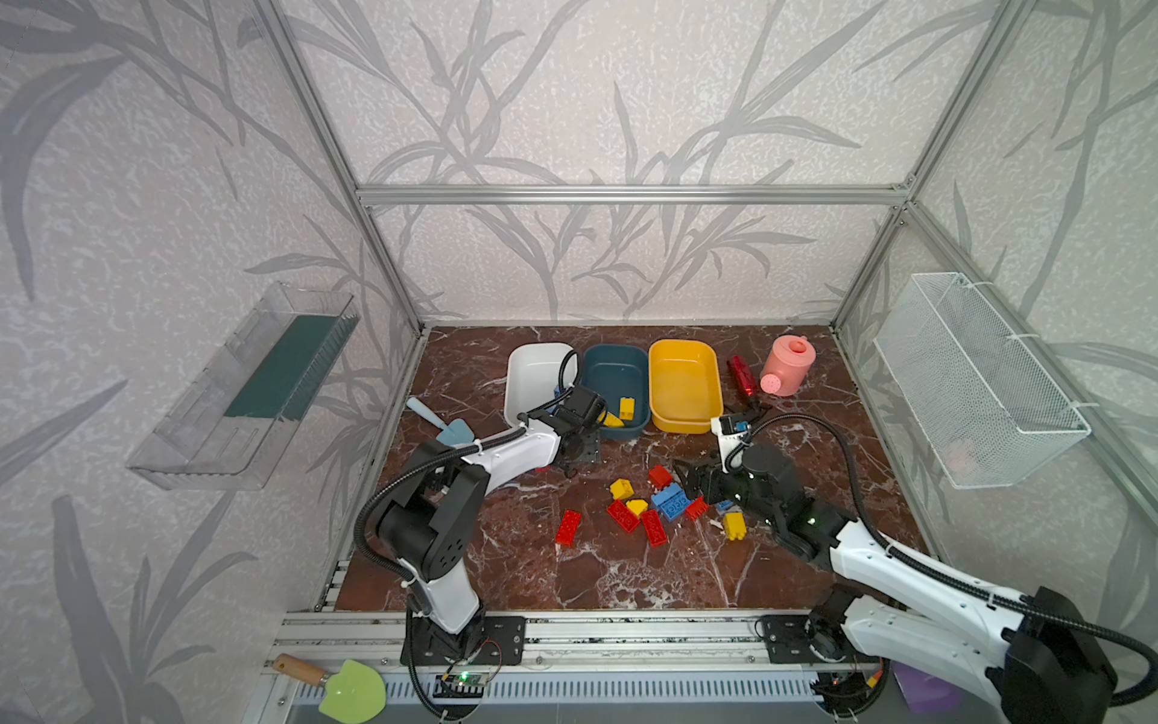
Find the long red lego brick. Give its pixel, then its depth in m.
(570, 526), 0.861 m
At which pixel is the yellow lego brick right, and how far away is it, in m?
(734, 523), 0.845 m
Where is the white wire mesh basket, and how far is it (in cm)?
(1001, 426), 62.2 cm
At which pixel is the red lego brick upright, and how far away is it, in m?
(655, 532), 0.852 m
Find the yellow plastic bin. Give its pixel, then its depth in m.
(685, 384), 1.087 m
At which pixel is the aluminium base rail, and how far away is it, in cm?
(568, 659), 74.0 cm
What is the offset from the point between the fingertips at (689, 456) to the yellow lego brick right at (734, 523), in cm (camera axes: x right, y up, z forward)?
9.2, -13.5, 3.1
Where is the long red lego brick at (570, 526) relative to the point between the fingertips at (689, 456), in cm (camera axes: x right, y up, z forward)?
-22.3, -14.6, 4.7
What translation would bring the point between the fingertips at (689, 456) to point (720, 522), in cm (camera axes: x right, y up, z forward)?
7.3, -14.4, 6.6
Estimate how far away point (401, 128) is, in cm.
87.5
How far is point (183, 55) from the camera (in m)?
0.59
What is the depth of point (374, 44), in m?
0.76
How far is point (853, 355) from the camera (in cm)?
121.4
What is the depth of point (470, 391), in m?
1.09
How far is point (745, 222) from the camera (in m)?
1.05
